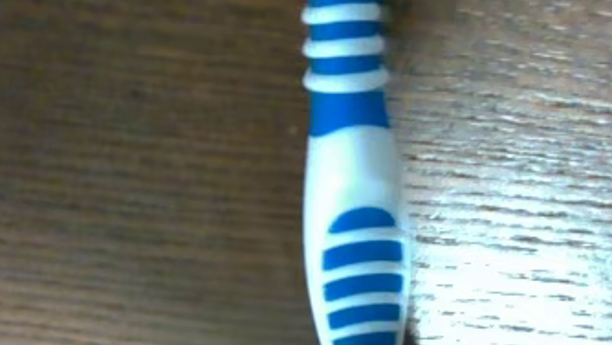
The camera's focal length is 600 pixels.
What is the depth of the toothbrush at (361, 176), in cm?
7.9
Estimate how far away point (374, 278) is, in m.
0.079
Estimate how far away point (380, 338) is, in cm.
8.2
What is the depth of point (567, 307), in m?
0.090
